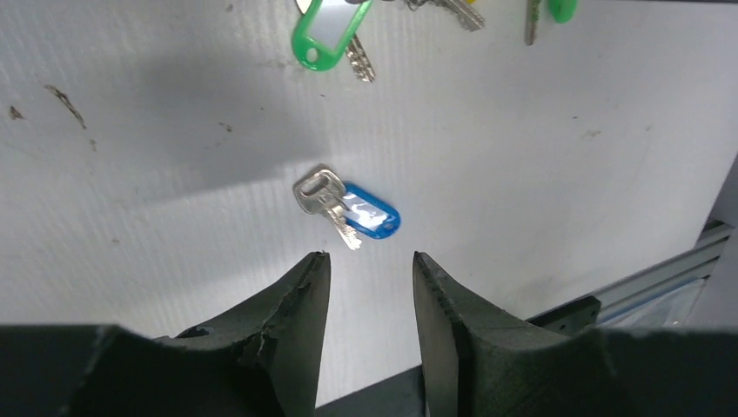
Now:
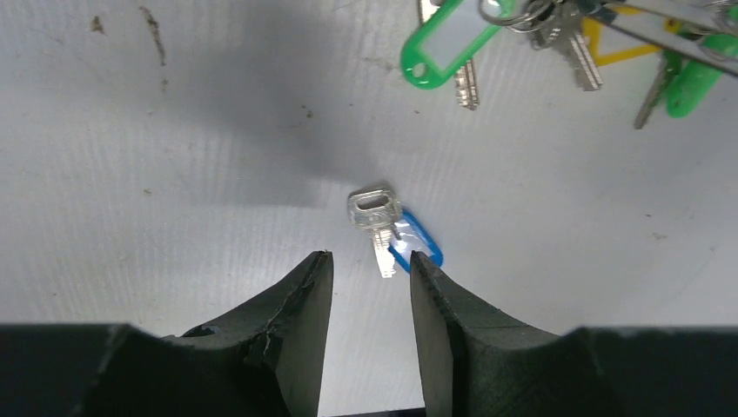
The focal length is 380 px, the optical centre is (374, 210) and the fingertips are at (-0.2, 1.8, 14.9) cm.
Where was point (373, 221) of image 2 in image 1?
[323, 202]
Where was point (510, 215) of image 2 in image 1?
[448, 158]
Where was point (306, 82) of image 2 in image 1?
[215, 103]
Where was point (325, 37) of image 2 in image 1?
[214, 60]
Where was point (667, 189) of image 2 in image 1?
[583, 89]
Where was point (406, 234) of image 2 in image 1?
[358, 205]
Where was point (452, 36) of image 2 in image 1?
[332, 17]
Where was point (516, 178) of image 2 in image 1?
[439, 123]
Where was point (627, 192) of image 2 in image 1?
[547, 103]
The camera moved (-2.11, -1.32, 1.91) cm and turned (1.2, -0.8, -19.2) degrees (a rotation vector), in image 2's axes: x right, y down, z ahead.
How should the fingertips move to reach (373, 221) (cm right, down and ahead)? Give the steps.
Match in image 1: (323, 202)
Lens distortion: small
Without the rotation = (323, 202) rotated by (-1.2, 0.8, 19.2) degrees = (332, 194)
Parallax in x = 332 - 373 = -41 px
Pixels from centre = 332 - 374 = -42 px
Depth = (focal length × move right - pixels from centre × move ahead) / parallax = (380 × (-2.11) - (-42) × 1.91) / (-41) = (-801.8 - (-80.22)) / (-41) = -721.58 / (-41) = 17.6 cm
Right of the camera = (x - centre x) × depth / focal length = (373 - 374) × 17.6 / 380 = 0.0 cm
Down from the camera = (y - centre y) × depth / focal length = (221 - 210) × 17.6 / 380 = 0.5 cm
From the fingertips = (right, down, depth) - fingertips = (0.0, 0.5, 17.6) - (-0.2, 1.8, 14.9) = (0.2, -1.3, 2.7) cm
Between the fingers? no
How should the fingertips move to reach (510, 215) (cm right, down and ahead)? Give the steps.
Match in image 1: (448, 158)
Lens distortion: small
Without the rotation = (448, 158) rotated by (-1.2, 0.8, 19.2) degrees = (465, 194)
Parallax in x = 465 - 510 = -45 px
Pixels from centre = 465 - 374 = 91 px
Depth = (focal length × move right - pixels from centre × move ahead) / parallax = (380 × (-2.11) - 91 × 1.91) / (-45) = (-801.8 - 173.81) / (-45) = -975.61 / (-45) = 21.7 cm
Right of the camera = (x - centre x) × depth / focal length = (510 - 374) × 21.7 / 380 = 7.8 cm
Down from the camera = (y - centre y) × depth / focal length = (215 - 210) × 21.7 / 380 = 0.3 cm
From the fingertips = (right, down, depth) - fingertips = (7.8, 0.3, 21.7) - (-0.2, 1.8, 14.9) = (8.0, -1.5, 6.8) cm
Between the fingers? no
